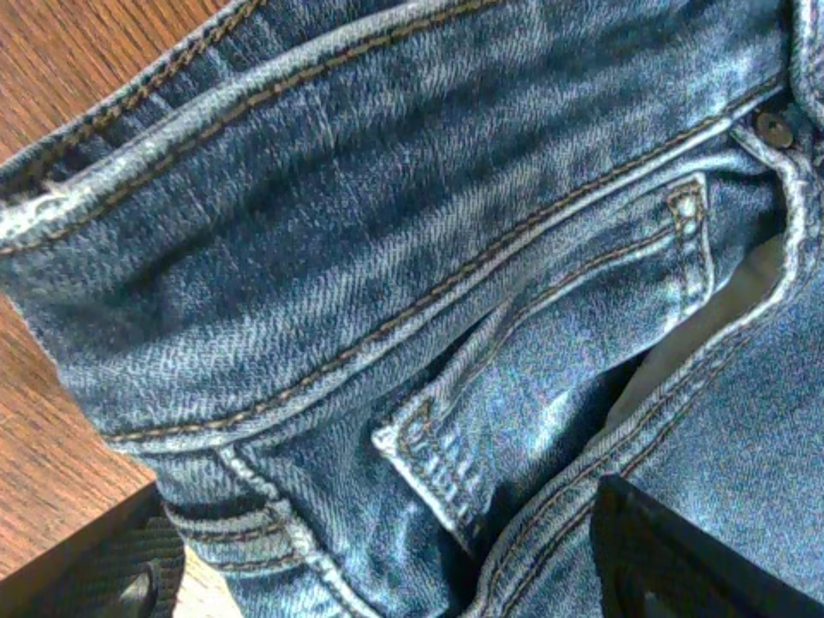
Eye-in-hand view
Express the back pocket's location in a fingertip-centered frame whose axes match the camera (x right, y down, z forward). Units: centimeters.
(2.0, -1.2, 1.2)
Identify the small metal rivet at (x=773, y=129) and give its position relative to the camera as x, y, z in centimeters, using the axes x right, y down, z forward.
(7.3, -3.6, 10.8)
